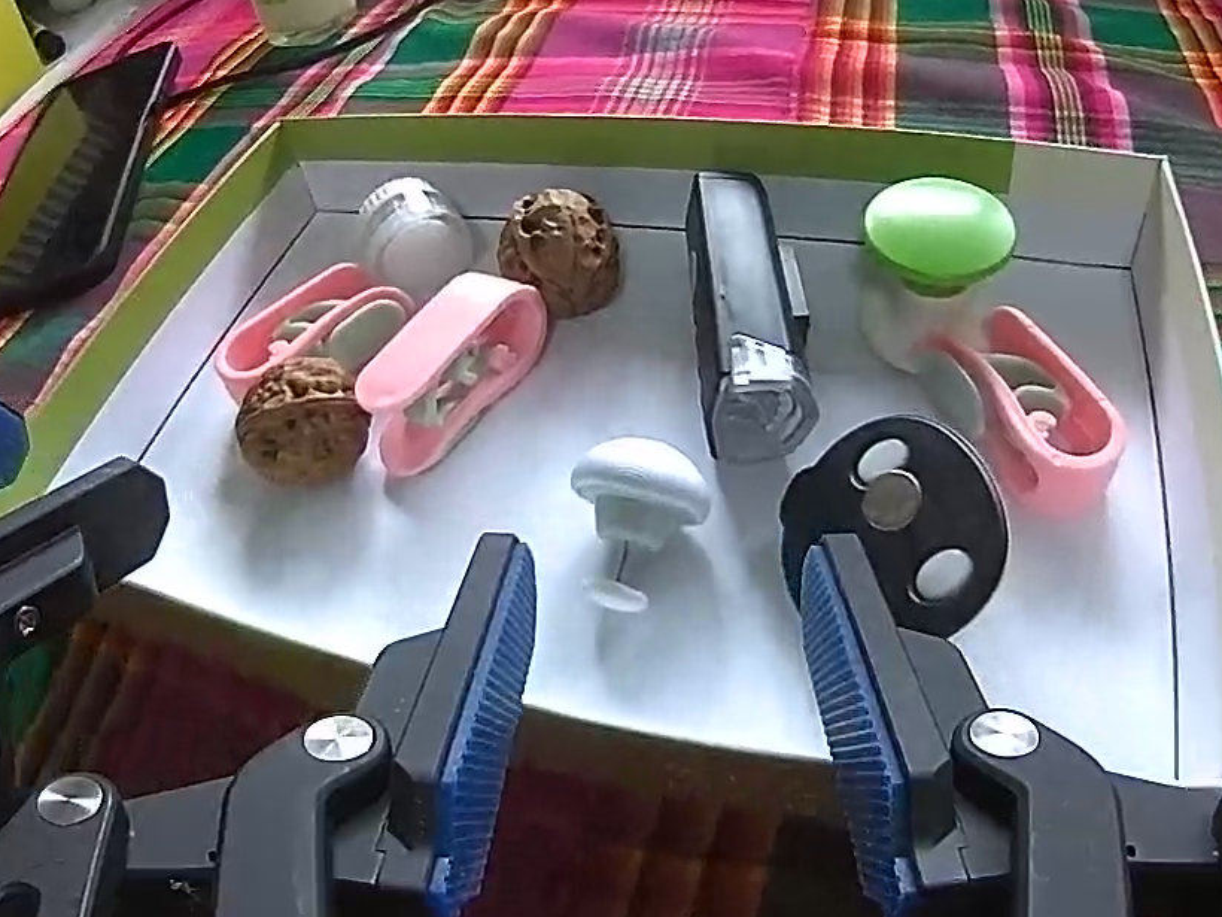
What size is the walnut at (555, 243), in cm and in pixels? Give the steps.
Actual span ≈ 3.2 cm
Opposite edges: (512, 207), (616, 295)
Apparent span = sqrt((616 - 512)^2 + (295 - 207)^2) = 136 px
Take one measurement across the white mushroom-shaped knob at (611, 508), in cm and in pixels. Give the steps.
Actual span ≈ 2.0 cm
Opposite edges: (571, 482), (663, 543)
Apparent span = sqrt((663 - 571)^2 + (543 - 482)^2) = 110 px
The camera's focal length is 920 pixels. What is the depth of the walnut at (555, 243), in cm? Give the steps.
Distance from the camera = focal length * actual span / apparent span = 920 * 3.2 / 136 = 21.6 cm
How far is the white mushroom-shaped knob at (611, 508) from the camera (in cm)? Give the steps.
Distance from the camera = focal length * actual span / apparent span = 920 * 2.0 / 110 = 16.7 cm
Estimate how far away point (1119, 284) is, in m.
0.209
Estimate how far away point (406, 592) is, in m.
0.175
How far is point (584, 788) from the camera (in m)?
0.144
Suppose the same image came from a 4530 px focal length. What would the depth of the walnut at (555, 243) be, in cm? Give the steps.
Distance from the camera = focal length * actual span / apparent span = 4530 * 3.2 / 136 = 106.6 cm
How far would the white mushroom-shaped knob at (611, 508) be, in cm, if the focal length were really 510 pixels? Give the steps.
Distance from the camera = focal length * actual span / apparent span = 510 * 2.0 / 110 = 9.3 cm
